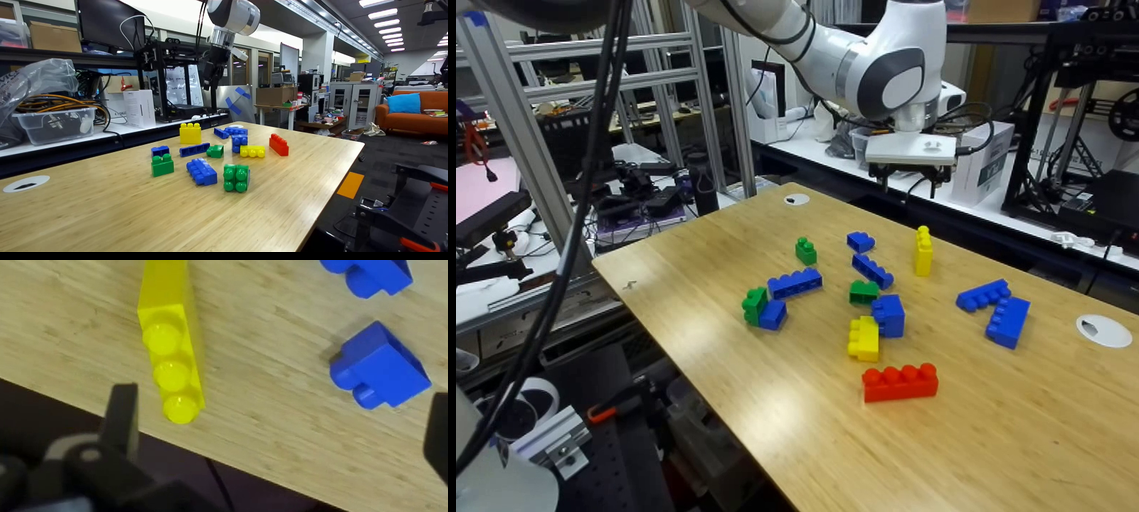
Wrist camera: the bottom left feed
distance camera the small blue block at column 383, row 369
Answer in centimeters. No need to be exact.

The camera is 43cm from the small blue block at column 383, row 369.

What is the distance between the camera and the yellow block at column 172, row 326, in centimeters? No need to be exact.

About 34cm.

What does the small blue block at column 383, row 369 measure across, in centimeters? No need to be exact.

Something like 7cm.

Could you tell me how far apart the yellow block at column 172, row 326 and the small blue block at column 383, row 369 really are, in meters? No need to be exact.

Approximately 0.19m.

